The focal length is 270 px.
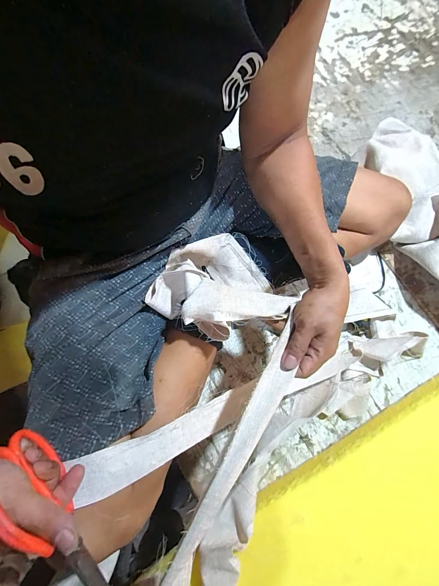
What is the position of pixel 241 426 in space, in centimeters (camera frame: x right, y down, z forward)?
(2.6, 16.1, 32.3)

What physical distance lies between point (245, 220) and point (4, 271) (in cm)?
122.5

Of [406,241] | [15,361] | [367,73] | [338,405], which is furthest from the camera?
[15,361]

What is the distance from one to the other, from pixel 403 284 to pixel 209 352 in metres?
0.458

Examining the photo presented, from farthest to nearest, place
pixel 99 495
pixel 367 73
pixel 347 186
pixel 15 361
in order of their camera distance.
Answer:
pixel 15 361 > pixel 367 73 > pixel 347 186 > pixel 99 495

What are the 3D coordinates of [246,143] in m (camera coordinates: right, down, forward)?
(0.040, -0.223, 0.400)

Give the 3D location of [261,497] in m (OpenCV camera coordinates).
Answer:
(0.069, 0.335, 0.441)

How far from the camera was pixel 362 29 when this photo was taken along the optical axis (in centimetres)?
71.1

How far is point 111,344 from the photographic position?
367 millimetres

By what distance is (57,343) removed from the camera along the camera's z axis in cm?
36.1

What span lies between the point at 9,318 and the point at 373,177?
1518mm

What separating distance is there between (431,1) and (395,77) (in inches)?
10.00

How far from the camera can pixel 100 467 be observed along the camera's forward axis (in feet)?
1.015

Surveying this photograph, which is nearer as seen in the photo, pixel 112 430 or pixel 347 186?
pixel 112 430

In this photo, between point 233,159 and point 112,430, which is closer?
point 112,430

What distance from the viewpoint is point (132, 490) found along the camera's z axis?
1.078 feet

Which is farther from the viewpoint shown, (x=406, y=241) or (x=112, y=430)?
(x=406, y=241)

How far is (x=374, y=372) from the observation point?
53.1 cm

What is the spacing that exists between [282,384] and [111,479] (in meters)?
0.231

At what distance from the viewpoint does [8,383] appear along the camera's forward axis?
1152 mm

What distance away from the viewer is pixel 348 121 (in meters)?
0.667

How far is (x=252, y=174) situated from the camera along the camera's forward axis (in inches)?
16.56

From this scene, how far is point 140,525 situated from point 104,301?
0.971ft
